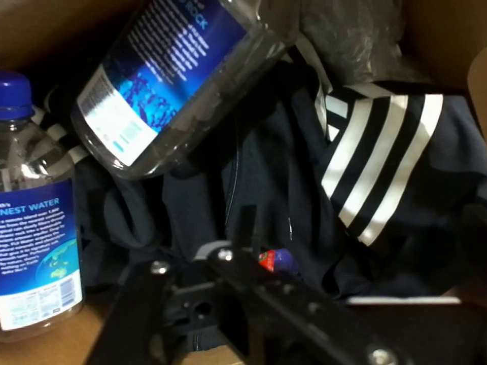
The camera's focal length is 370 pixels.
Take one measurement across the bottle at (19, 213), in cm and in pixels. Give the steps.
True span ≈ 17.6 cm
Opposite edges: (9, 72), (28, 337)
Span in pixels = sqrt((28 - 9)^2 + (337 - 72)^2) = 266 px
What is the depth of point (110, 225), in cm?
27.4
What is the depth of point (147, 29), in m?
0.181
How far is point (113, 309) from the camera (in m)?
0.091
